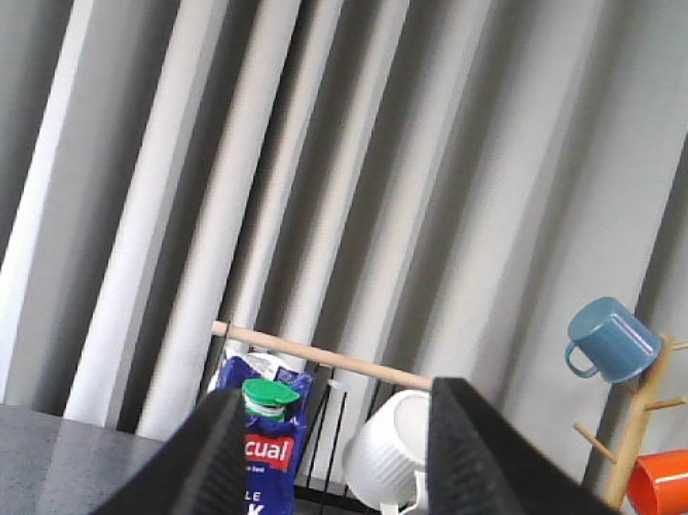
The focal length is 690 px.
How much distance separates the camera from the spot at pixel column 118, row 158?
1: 82.4 cm
2: 45.7 cm

1

What's the range from the camera to the spot at pixel column 362, row 514?
1: 76.2 cm
2: 42.2 cm

1

Does the spot at pixel column 683, row 498 or the spot at pixel column 622, row 387 sit farther from the camera?
1: the spot at pixel column 622, row 387
2: the spot at pixel column 683, row 498

1

